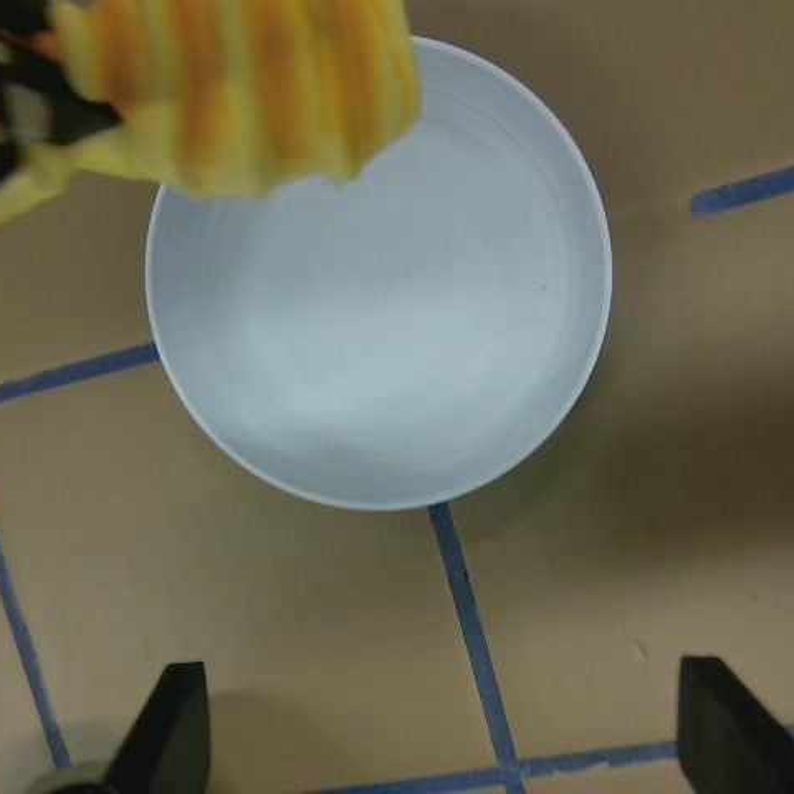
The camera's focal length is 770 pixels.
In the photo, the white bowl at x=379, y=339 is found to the left of the gripper.
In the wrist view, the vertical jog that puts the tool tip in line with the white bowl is 2.5 inches up.
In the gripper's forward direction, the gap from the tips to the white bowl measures 7.7 inches.
